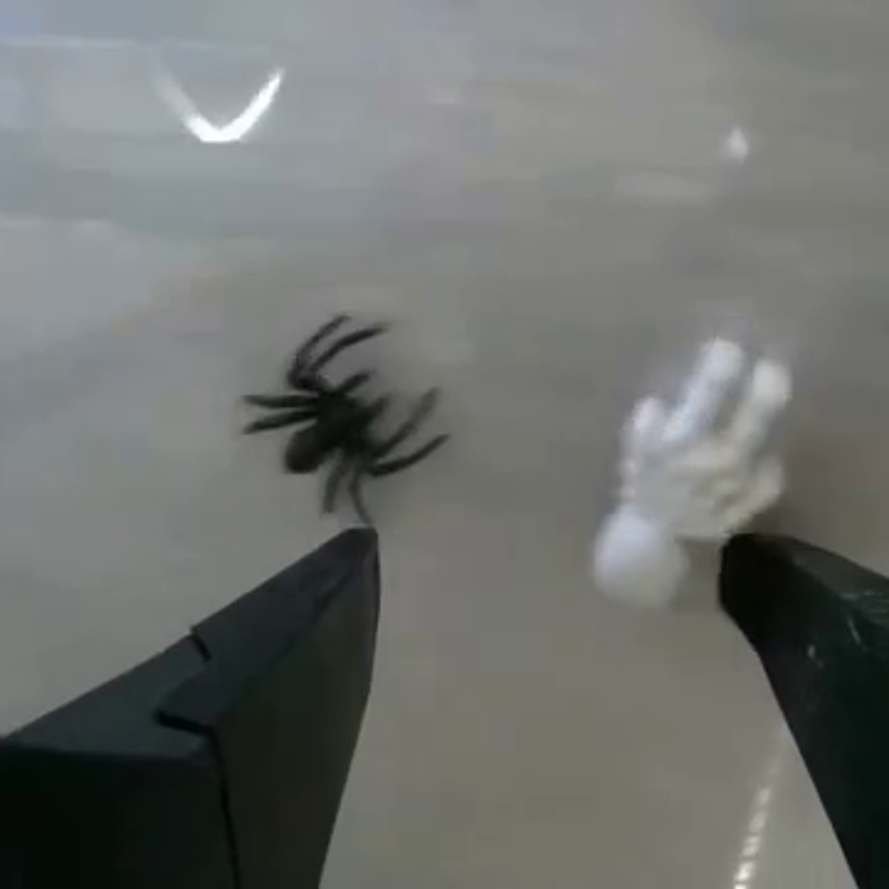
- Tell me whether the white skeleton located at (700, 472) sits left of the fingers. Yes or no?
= no
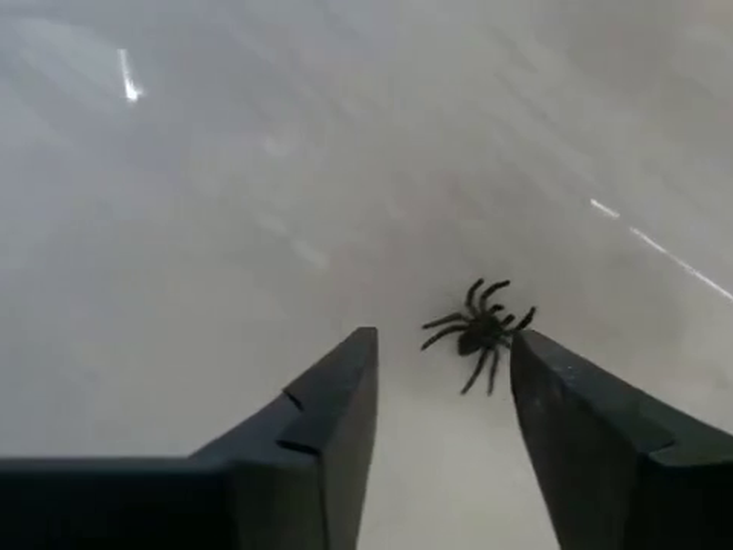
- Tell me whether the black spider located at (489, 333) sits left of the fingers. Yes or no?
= no
